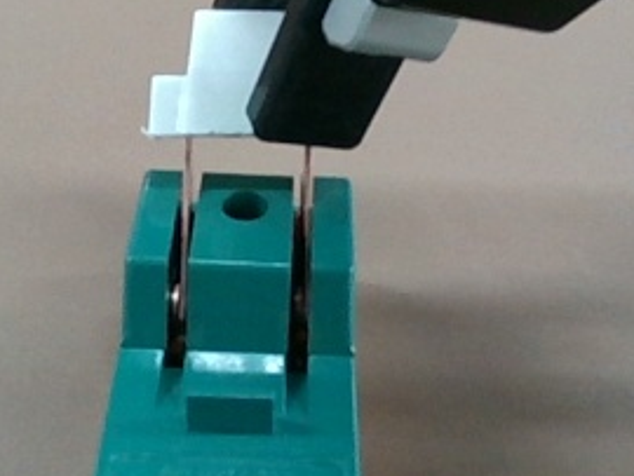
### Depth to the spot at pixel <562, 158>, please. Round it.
Around 27 cm.

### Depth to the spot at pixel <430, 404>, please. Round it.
Around 20 cm.

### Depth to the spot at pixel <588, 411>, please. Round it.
Around 20 cm.

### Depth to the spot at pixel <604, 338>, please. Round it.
Around 21 cm.

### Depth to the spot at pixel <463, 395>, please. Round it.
Around 20 cm.

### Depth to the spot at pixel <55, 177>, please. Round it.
Around 24 cm.

